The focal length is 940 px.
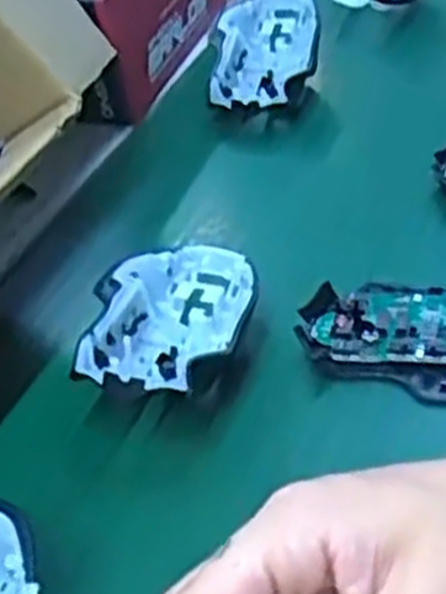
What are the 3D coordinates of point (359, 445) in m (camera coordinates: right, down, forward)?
(0.062, 0.068, 0.421)

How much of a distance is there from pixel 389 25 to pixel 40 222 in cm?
30.8

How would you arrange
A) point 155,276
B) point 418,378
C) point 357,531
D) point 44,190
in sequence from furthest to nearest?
point 44,190, point 155,276, point 418,378, point 357,531

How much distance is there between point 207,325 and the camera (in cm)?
46.4

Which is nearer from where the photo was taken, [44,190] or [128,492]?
[128,492]

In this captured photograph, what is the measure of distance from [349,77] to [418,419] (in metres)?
0.33

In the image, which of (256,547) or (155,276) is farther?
(155,276)

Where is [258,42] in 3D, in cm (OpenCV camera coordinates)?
(2.5, -17.8, 66.1)

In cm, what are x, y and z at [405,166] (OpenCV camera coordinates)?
(12.3, -8.8, 62.8)

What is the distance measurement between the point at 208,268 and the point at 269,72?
22.5 centimetres

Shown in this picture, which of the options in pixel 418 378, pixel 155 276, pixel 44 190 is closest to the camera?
pixel 418 378

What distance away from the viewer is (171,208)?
616 millimetres

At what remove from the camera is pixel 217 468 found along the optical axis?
0.43m

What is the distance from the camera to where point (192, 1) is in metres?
0.71

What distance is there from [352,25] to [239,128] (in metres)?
0.14

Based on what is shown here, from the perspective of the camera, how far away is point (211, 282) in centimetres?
47.8

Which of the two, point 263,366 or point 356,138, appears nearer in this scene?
point 263,366

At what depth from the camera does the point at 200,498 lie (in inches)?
16.85

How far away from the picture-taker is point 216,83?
620 millimetres

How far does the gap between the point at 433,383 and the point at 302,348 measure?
64mm

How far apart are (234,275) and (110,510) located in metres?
0.13

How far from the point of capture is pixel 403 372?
0.43 meters

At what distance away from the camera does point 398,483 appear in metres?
0.24
